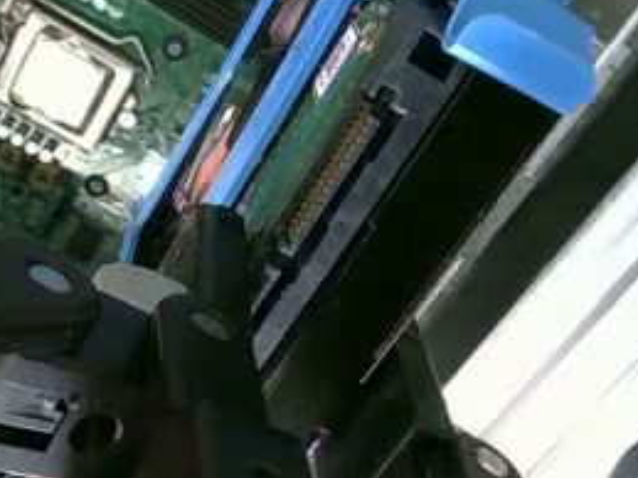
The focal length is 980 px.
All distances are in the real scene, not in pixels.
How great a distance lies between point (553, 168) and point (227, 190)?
0.524ft

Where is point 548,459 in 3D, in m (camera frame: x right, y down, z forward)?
(0.130, 0.126, 0.557)

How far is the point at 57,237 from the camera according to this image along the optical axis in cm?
46.7

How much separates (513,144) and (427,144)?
0.43 inches

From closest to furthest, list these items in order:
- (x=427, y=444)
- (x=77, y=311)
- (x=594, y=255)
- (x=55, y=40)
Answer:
(x=77, y=311)
(x=427, y=444)
(x=55, y=40)
(x=594, y=255)

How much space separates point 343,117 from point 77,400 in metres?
0.056

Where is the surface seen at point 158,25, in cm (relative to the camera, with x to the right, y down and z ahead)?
(-7.0, -9.1, 43.0)

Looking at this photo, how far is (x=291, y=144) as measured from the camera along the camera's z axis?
0.493 ft

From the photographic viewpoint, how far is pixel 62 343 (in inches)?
4.11

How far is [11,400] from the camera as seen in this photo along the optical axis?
0.337ft

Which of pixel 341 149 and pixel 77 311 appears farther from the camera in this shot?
pixel 341 149

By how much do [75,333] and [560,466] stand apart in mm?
497

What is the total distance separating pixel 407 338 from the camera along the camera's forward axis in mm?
145

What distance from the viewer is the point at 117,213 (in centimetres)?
46.4

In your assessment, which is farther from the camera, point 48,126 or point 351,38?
point 48,126

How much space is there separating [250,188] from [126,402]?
2.24 inches

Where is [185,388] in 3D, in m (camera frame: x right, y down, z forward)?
(-0.014, 0.016, 0.101)

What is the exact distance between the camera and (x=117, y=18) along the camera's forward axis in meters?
0.428

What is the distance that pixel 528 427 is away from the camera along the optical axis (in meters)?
0.547

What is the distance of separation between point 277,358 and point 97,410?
0.120 feet

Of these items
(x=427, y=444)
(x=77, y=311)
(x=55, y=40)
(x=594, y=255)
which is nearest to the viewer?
(x=77, y=311)

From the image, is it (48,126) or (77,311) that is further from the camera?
(48,126)

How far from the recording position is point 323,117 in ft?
0.472
